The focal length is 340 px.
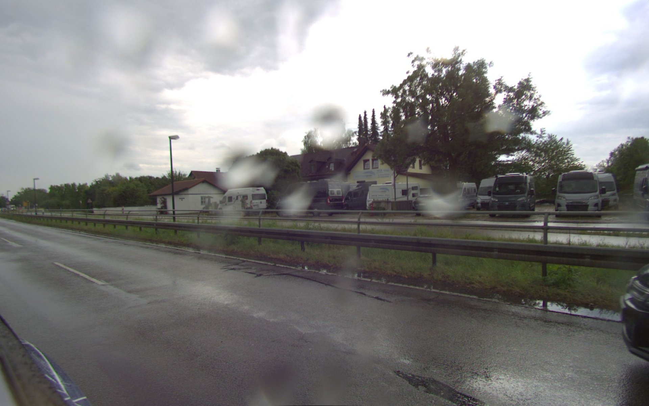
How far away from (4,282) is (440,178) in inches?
1597

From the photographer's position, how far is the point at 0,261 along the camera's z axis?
958cm

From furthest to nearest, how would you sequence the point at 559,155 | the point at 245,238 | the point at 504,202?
the point at 559,155 → the point at 504,202 → the point at 245,238

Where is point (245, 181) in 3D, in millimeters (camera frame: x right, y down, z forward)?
(-7804, -2120, 35467)

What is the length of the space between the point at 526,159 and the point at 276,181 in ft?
143

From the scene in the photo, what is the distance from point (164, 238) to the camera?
1464cm

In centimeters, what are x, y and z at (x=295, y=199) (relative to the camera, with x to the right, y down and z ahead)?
(-204, -20, 2857)

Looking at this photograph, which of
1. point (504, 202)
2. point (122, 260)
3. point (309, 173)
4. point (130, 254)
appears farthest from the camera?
point (309, 173)

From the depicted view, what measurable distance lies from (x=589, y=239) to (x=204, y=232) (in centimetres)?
1169

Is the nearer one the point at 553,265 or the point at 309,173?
the point at 553,265

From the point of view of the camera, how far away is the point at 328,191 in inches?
1017

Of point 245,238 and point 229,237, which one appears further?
point 245,238

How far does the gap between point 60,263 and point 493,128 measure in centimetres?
1863

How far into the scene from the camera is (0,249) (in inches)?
502

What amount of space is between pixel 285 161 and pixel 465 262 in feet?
98.5

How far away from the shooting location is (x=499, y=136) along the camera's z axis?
17.9m

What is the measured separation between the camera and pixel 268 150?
119 feet

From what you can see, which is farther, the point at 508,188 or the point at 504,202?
the point at 508,188

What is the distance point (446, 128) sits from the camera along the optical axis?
2119 centimetres

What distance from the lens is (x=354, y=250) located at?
9750mm

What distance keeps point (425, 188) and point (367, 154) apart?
25.6 feet

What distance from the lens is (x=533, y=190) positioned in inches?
759

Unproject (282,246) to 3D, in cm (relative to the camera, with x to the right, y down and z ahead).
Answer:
(-119, 139, 1089)
